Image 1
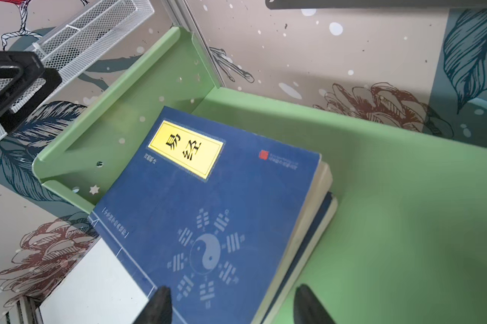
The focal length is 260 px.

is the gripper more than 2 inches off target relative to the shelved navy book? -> No
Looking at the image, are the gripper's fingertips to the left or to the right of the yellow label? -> right
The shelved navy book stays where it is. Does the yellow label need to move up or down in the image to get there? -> down
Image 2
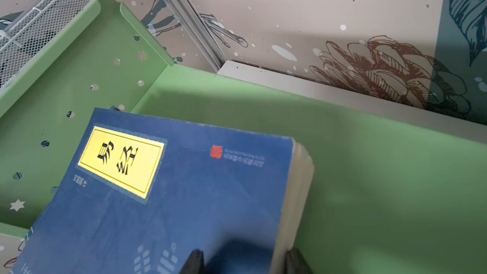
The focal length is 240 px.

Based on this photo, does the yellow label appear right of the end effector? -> No
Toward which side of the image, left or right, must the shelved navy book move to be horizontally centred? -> right
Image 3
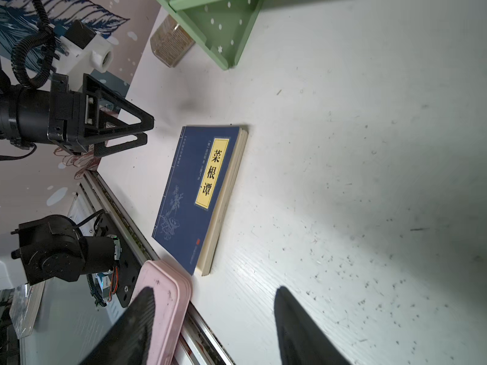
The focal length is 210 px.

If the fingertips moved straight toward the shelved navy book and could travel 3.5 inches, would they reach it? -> No
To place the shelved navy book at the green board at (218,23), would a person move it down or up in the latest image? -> up
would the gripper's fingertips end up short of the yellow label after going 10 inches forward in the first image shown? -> No
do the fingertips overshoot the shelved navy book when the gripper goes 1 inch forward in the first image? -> No
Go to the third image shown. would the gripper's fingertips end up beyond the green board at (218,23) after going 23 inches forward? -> Yes
